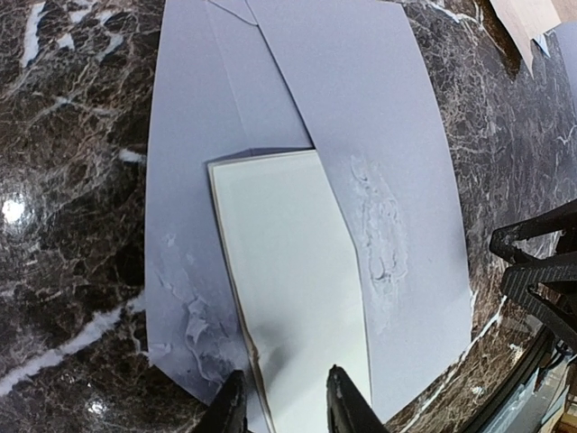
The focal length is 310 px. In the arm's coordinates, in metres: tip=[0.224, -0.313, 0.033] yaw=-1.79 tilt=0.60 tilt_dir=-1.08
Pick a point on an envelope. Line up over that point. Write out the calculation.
Envelope: pixel (259, 76)
Going straight down, the gripper lands at: (264, 358)
Error right in the image ≈ 0.000 m
Error up in the image ≈ 0.105 m
Image right, in the arm's axes = (cos(yaw), sin(yaw)) = (cos(-1.79), sin(-1.79)) = (-0.217, -0.976)
Image up, in the arm's axes = (-sin(yaw), cos(yaw)) = (0.976, -0.217)
Move = error right × image right + error up × image up = 0.000 × (-0.217, -0.976) + 0.105 × (0.976, -0.217) = (0.102, -0.023) m
Goal = tip + move = (0.224, -0.313) + (0.102, -0.023) = (0.326, -0.336) m
Length of the move = √(0.102² + (-0.023)²) = 0.105 m
Lined up before the move (within 0.02 m)? 0.105 ≥ 0.02, so no
